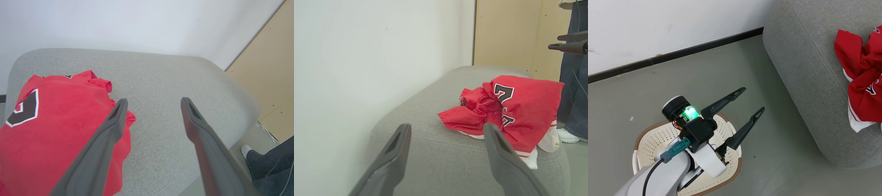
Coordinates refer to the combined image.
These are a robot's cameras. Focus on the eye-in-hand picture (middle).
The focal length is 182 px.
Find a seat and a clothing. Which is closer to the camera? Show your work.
Seat: at (436, 146), depth ≈ 45.1 cm
Clothing: at (522, 105), depth ≈ 35.7 cm
Compare the depths: 35.7 < 45.1
Closer to the camera: clothing
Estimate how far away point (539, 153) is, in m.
0.387
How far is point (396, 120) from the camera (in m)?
0.525
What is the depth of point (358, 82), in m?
0.553
